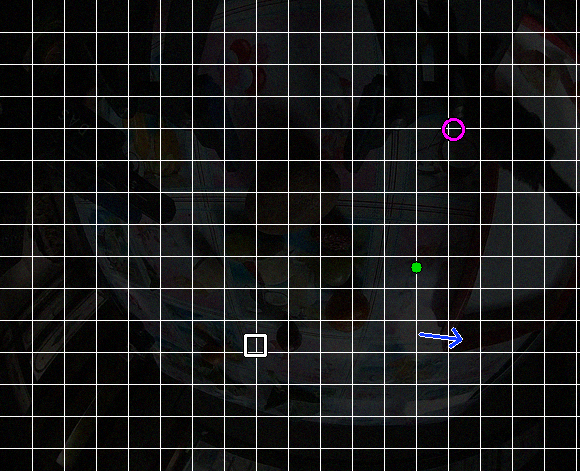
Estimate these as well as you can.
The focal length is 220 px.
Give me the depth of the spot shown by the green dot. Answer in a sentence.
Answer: That's 6.2 inches.
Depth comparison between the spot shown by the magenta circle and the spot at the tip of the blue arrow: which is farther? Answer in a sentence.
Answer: The spot at the tip of the blue arrow sits farther back.
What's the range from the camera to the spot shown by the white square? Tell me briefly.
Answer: 10.4 inches, roughly.
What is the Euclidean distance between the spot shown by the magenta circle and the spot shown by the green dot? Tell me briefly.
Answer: ~4.3 inches
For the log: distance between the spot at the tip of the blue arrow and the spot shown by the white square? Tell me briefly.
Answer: About 9.8 inches apart.
